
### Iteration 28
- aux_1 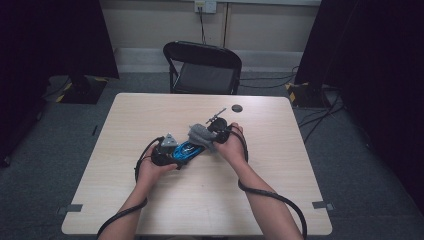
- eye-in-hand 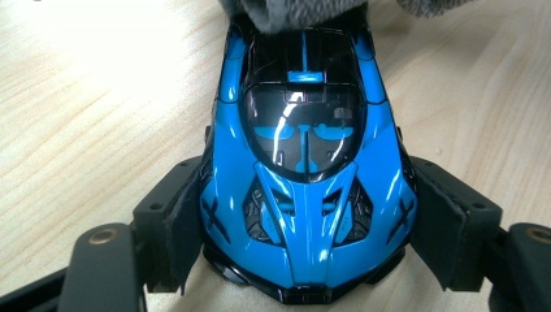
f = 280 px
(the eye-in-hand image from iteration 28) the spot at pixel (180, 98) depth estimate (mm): 134

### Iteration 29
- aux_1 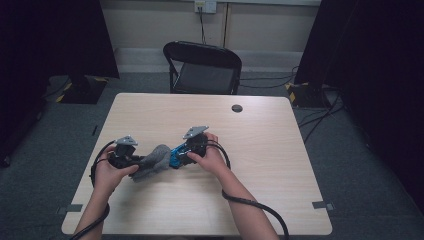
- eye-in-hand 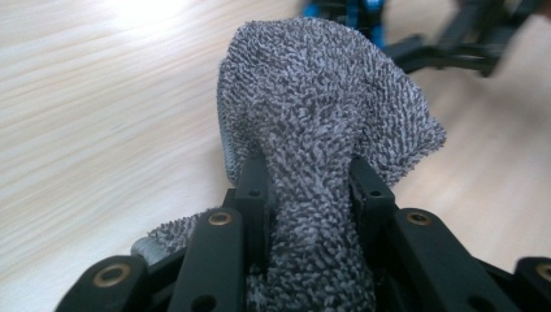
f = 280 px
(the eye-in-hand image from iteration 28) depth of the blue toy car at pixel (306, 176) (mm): 79
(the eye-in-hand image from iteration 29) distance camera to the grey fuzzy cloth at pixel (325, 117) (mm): 85
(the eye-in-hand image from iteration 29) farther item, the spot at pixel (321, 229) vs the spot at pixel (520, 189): spot at pixel (520, 189)
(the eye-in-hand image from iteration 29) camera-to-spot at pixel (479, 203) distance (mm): 191
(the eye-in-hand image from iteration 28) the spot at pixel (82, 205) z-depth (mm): 108
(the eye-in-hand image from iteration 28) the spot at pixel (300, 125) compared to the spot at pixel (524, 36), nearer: spot at pixel (300, 125)
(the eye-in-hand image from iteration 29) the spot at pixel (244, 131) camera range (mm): 95
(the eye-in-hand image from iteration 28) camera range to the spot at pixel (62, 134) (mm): 124
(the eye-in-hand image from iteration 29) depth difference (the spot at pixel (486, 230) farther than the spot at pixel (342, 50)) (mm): 84
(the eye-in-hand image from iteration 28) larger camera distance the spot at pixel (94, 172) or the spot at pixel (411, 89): spot at pixel (411, 89)
